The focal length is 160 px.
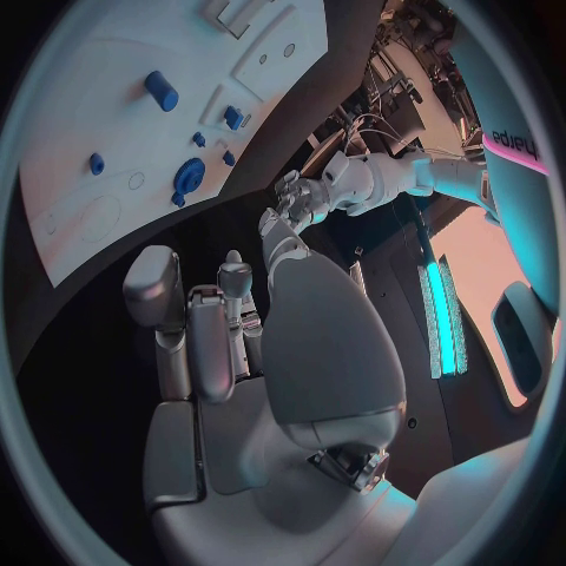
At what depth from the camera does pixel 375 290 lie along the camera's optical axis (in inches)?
81.06

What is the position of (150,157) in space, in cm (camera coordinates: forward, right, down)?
(13.4, -15.8, -12.4)

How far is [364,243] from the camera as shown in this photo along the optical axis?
2743 millimetres

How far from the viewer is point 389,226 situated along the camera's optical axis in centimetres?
248.9

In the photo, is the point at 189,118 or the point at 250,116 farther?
the point at 250,116

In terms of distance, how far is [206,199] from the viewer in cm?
37.1

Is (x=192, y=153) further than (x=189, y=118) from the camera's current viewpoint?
Yes

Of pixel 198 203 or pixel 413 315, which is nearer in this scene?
pixel 198 203

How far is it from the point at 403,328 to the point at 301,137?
5.722ft

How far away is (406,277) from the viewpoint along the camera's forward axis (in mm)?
1725

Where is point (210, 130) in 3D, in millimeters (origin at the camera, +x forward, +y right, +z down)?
(190, -106, -189)

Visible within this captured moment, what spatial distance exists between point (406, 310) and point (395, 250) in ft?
3.56

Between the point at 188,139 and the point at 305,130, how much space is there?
0.51m

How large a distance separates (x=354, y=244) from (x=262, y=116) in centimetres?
297.9

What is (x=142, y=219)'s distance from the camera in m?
0.20

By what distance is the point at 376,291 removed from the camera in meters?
2.04

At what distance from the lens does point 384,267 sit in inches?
85.87

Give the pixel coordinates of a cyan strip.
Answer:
(443,316)
